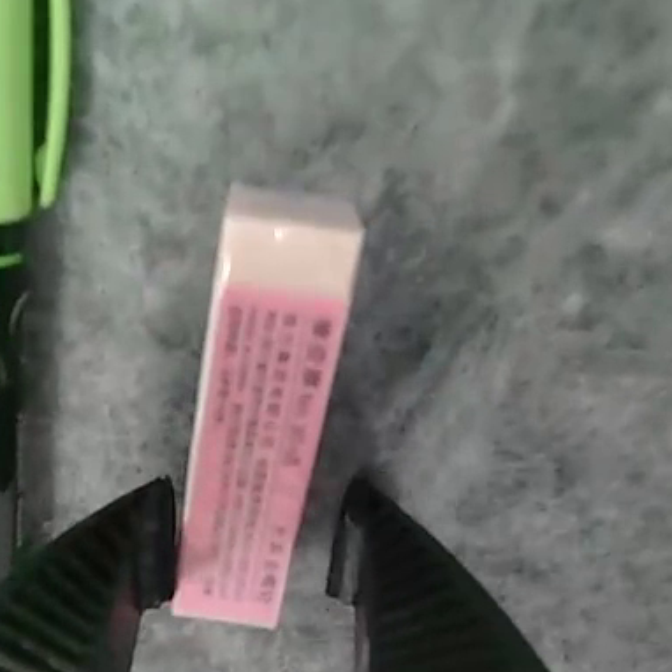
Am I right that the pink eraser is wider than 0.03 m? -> No.
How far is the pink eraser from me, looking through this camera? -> ~0.10 m.
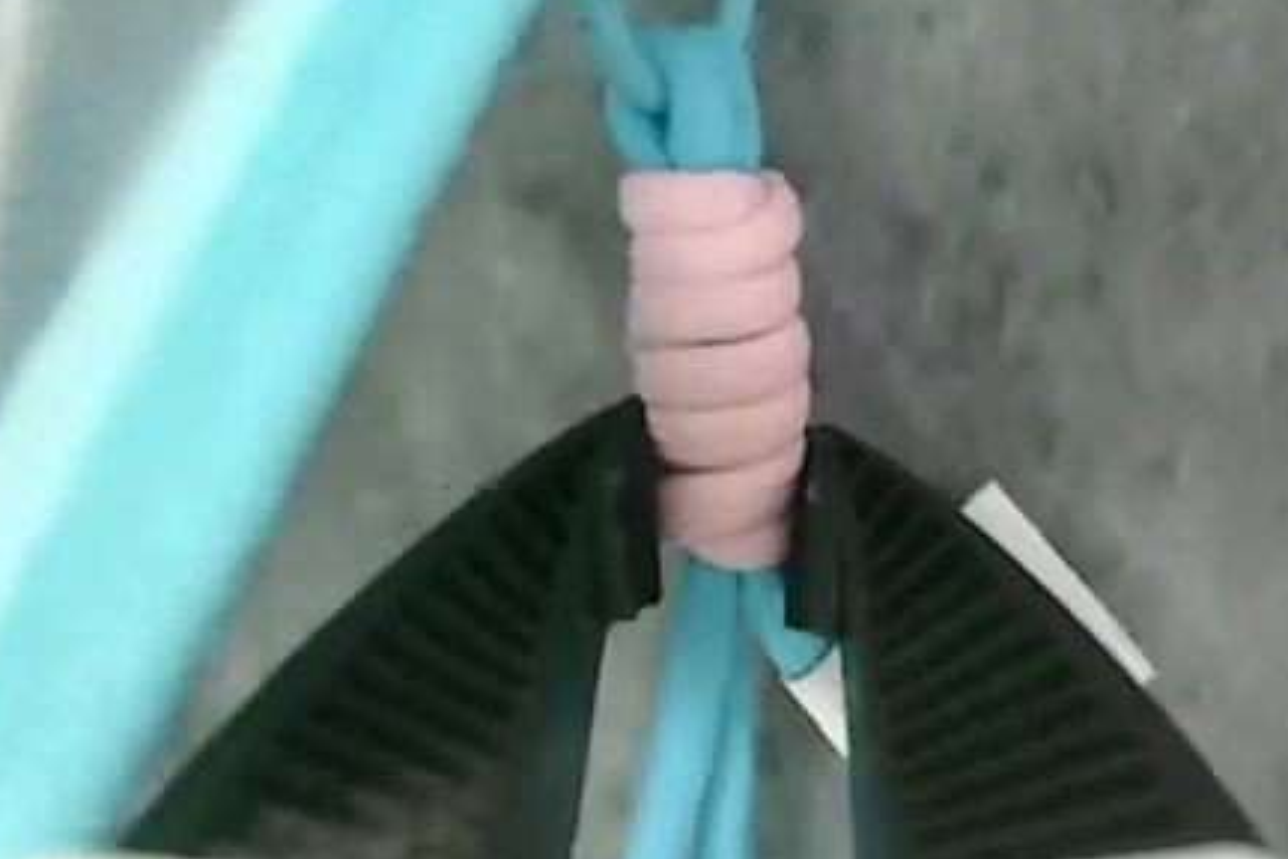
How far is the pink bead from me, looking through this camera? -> ~0.12 m.
